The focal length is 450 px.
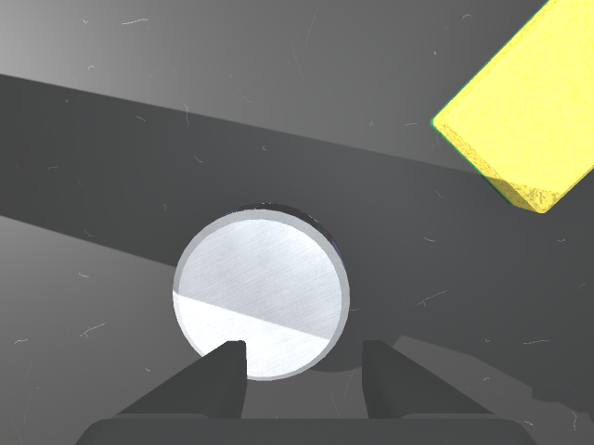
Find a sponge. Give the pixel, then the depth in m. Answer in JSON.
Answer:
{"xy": [530, 108], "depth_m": 0.192}

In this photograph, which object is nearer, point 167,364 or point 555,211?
point 555,211

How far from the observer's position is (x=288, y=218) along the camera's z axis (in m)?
0.207

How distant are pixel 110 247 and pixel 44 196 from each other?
4.5 cm

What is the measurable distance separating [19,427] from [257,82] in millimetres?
245

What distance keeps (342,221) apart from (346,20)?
10.0 centimetres

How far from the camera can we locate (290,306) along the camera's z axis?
21.1 centimetres

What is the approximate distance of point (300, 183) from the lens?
0.775ft

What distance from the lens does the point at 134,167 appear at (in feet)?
0.786

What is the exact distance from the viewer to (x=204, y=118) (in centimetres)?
23.3

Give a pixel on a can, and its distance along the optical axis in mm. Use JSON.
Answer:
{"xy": [264, 288], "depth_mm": 210}

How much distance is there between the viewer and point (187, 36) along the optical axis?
0.746 ft

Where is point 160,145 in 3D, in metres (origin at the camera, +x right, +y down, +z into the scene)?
(-0.072, -0.041, 0.237)

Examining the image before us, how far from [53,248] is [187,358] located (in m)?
0.096

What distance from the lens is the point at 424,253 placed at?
239 mm

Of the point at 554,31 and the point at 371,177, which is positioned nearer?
the point at 554,31

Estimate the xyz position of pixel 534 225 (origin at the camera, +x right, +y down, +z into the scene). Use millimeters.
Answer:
(123, 2, 233)

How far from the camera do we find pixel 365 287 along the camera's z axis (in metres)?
0.243
